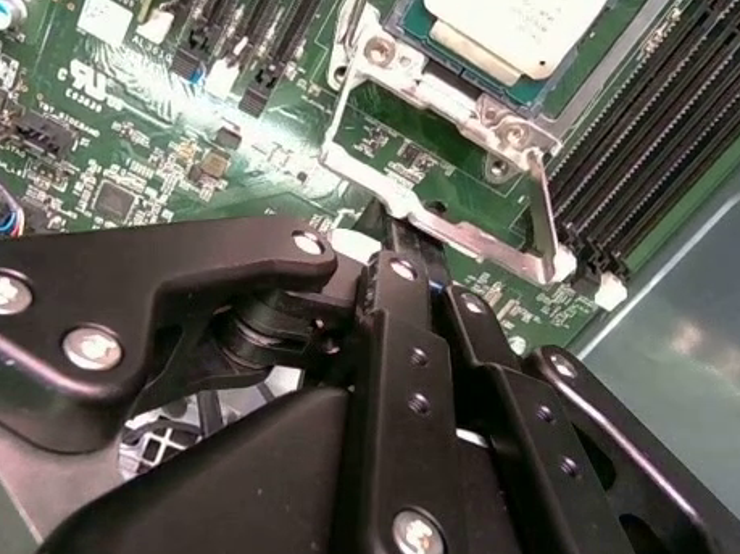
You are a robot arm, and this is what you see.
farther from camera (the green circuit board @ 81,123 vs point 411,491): the green circuit board @ 81,123
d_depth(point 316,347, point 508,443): 0.9 inches
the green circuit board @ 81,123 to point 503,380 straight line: 6.1 inches
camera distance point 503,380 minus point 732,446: -2.3 inches
